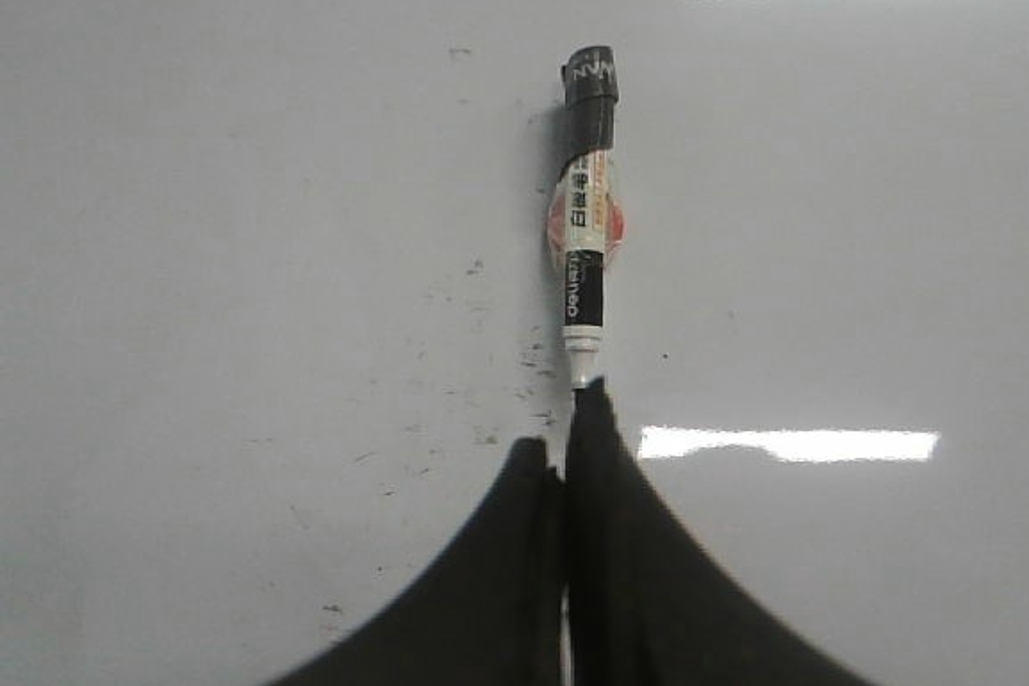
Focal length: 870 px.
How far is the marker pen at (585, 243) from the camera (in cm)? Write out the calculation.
Actual size ≈ 12.7 cm
Endpoints: (585, 49), (585, 385)
Apparent size = 385 - 49 = 336 px
Depth = focal length · actual size / apparent size = 870 · 12.7 / 336 = 32.9 cm
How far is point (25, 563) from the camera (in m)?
0.32
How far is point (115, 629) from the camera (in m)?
0.32
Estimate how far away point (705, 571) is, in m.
0.09
